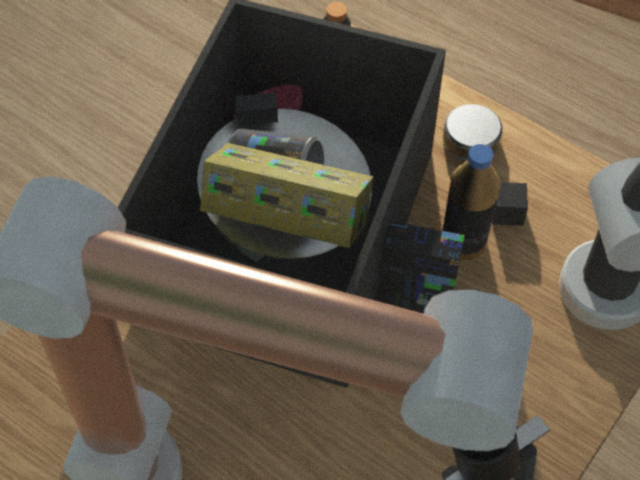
**Report the depth value at the spot at (618, 146).
A: 72 cm
B: 280 cm
C: 142 cm**
B

**Would you say the box at pixel (286, 194) is behind the can at pixel (471, 129), depth-wise, from the camera's view?
A: No
B: Yes**
A

**Report the depth value at the block at pixel (256, 109).
A: 263 cm
B: 144 cm
C: 480 cm**
B

**Estimate the distance between the camera and the spot at (387, 43).
A: 45 cm
B: 98 cm
C: 144 cm
D: 66 cm**
C

**Say the depth of the spot at (297, 88).
A: 154 cm
B: 264 cm**
A

